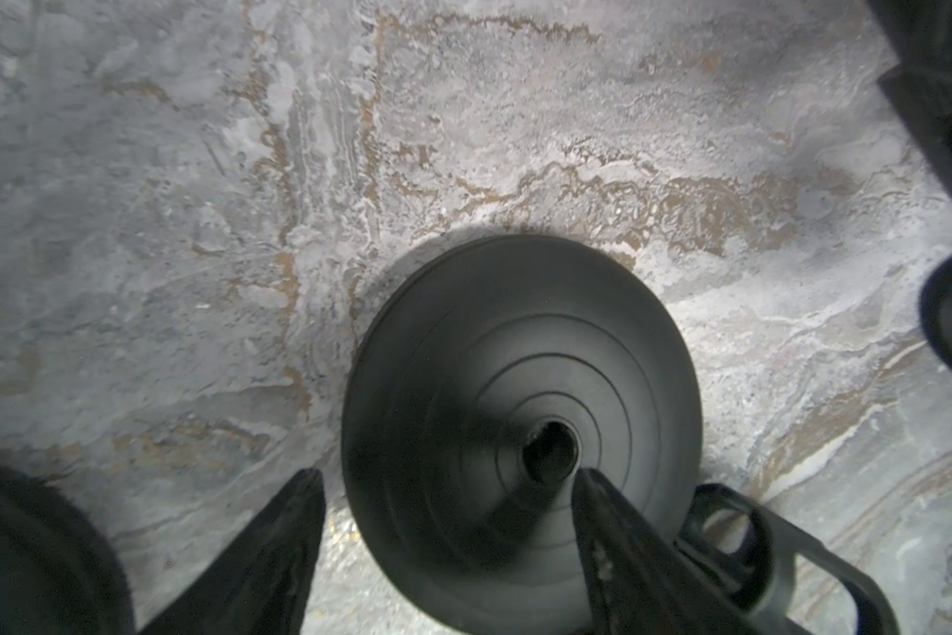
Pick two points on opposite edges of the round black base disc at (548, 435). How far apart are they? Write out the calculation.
Actual size ≈ 11.5 cm
Edge pixels: (342, 435), (700, 435)
Size in the image = 700 − 342 = 358 px
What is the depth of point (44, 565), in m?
0.092
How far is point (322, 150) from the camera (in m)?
0.115
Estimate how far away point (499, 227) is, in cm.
12.4
